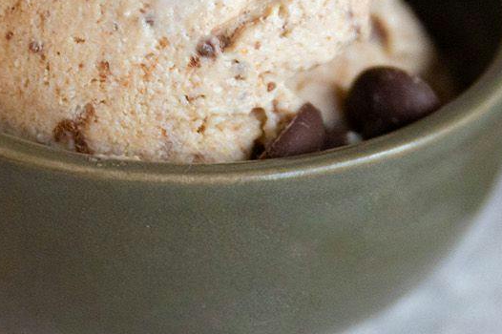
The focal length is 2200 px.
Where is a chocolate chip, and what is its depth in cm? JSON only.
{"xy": [387, 100], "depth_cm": 25.9}
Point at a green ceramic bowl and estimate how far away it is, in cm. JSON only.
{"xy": [189, 216], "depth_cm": 24.5}
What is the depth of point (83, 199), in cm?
24.3
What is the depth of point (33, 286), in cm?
25.4
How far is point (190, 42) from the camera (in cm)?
25.0
